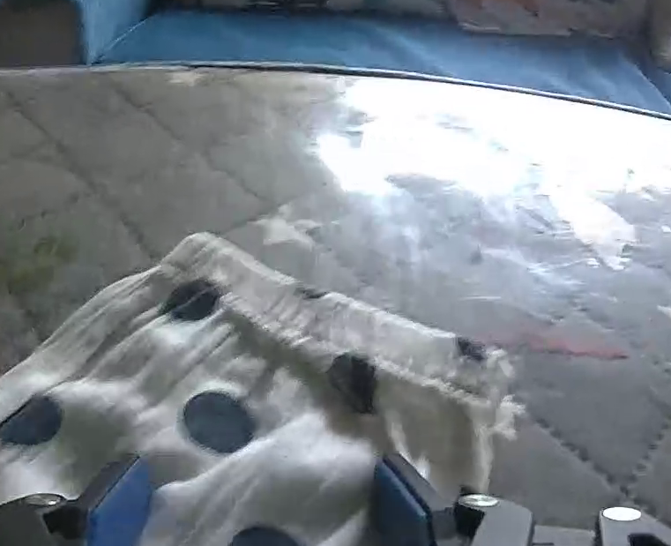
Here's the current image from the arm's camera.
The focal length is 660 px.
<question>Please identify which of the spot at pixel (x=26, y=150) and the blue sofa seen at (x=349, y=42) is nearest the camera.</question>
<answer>spot at pixel (x=26, y=150)</answer>
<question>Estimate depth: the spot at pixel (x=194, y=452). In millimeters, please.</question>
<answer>153</answer>
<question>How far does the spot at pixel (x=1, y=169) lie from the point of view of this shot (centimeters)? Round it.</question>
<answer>26</answer>
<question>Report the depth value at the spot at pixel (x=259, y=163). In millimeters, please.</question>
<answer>268</answer>
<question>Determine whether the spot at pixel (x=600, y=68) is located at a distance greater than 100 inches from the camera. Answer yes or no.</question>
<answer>No</answer>
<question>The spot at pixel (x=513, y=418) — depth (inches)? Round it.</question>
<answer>7</answer>
